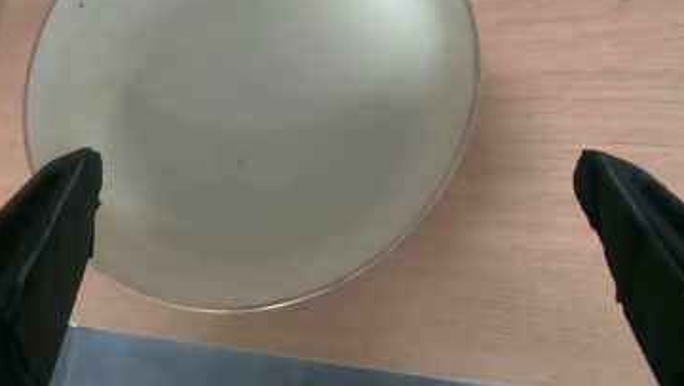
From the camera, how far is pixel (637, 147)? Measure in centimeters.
19.6 cm

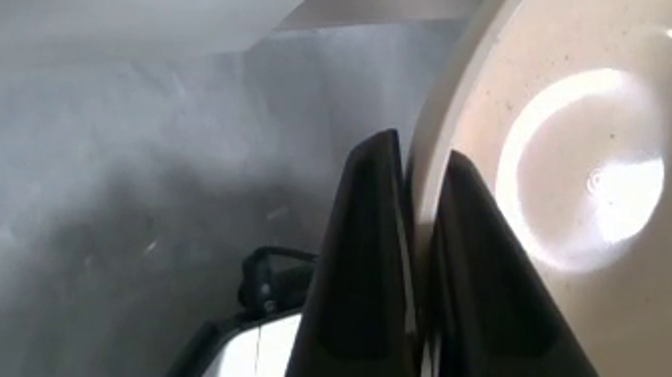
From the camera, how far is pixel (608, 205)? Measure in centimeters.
16.5 cm

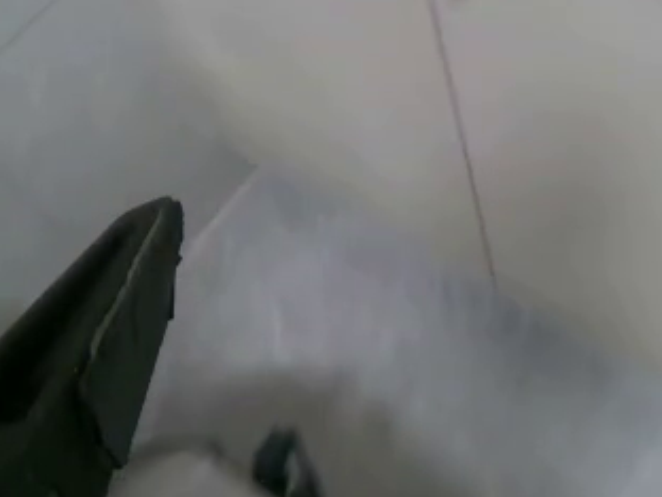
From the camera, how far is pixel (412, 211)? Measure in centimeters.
65.5 cm

